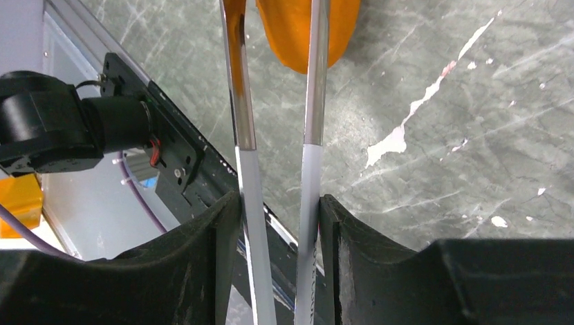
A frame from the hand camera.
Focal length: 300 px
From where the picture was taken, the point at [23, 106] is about 25.0 cm away.
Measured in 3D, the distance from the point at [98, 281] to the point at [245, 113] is 9.9 cm.
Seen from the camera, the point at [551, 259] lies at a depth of 3.2 cm.
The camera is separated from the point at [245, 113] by 13.5 cm.
